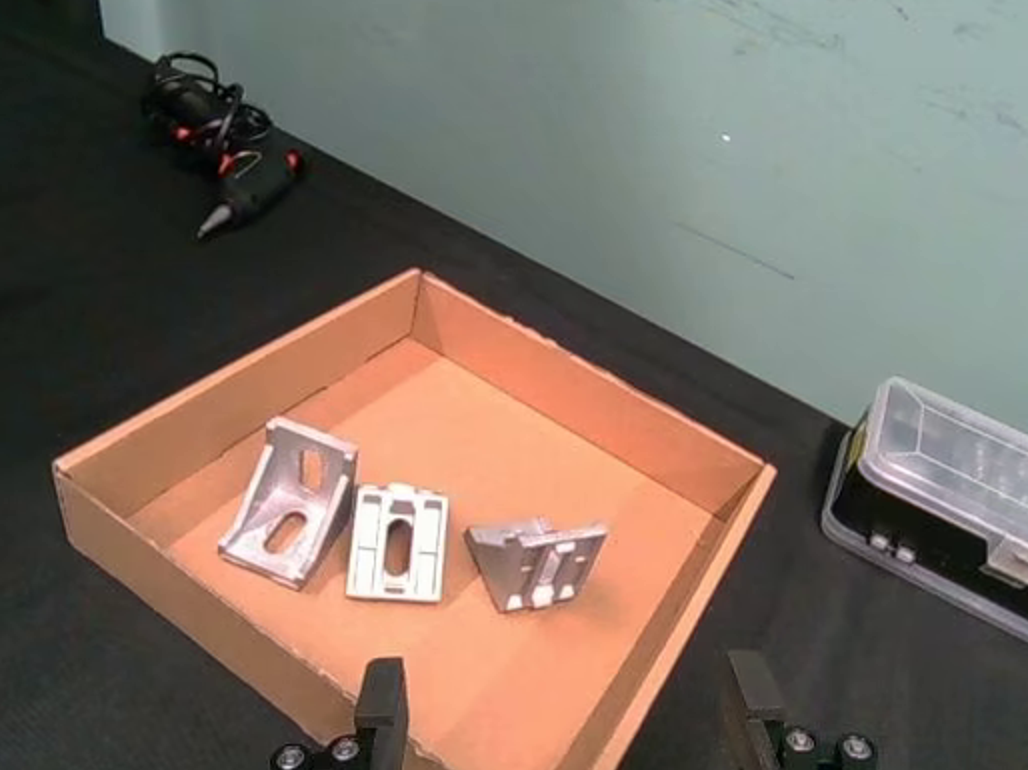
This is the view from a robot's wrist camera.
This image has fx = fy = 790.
I'd like to know the width of the box seen at x=459, y=403. Give it in cm. Answer: 20.0cm.
Depth estimate for the box seen at x=459, y=403, please. Give it in cm. Answer: 39.0cm.
